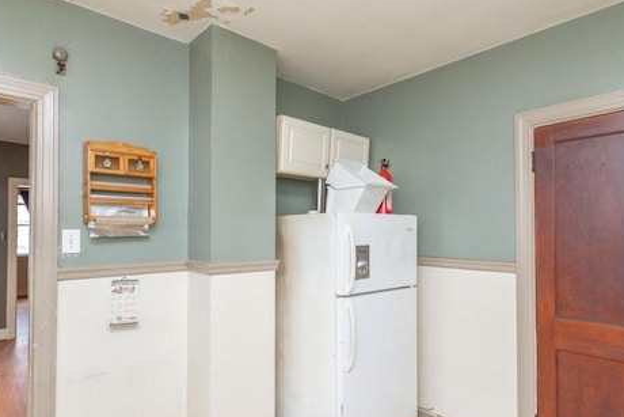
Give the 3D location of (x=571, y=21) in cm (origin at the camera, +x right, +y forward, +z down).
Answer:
(146, 215, -105)

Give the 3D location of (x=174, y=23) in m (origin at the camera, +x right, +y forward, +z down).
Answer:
(-0.79, 2.31, -1.06)

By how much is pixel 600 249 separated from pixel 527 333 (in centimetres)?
63

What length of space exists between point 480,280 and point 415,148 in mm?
1069

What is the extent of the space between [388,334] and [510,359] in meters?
0.75

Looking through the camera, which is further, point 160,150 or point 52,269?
point 160,150

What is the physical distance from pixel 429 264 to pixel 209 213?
1.56 m

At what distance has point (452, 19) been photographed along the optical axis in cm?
220

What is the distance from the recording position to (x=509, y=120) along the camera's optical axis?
239 cm

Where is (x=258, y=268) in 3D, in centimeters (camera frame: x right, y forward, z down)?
(-33, 240, 37)

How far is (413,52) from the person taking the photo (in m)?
2.60

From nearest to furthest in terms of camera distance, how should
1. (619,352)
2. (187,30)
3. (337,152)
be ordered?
1. (619,352)
2. (187,30)
3. (337,152)

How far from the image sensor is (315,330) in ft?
7.84

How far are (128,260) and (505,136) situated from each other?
7.78 feet

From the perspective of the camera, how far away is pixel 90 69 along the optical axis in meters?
2.17

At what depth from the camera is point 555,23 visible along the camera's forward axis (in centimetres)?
220

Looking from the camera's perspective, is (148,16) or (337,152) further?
(337,152)

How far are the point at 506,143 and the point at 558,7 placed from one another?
0.75 m

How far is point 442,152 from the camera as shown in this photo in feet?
8.97

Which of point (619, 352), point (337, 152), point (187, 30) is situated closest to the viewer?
point (619, 352)

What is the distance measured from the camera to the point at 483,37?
2.37 m

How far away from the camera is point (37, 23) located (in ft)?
6.66

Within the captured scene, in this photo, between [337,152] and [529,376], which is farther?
[337,152]
